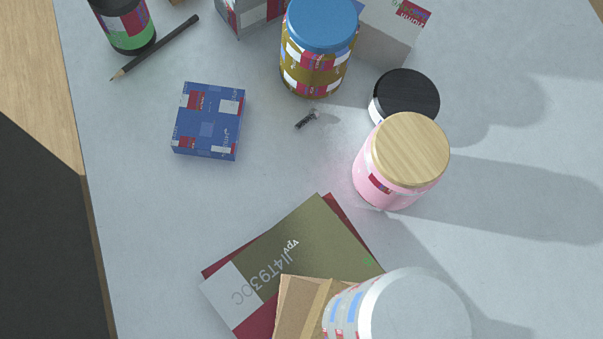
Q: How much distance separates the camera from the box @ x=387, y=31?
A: 54 cm
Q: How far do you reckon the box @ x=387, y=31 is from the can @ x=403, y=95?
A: 8 cm
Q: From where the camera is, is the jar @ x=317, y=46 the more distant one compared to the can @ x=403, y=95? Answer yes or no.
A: no
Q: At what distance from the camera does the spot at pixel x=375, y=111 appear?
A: 56 cm
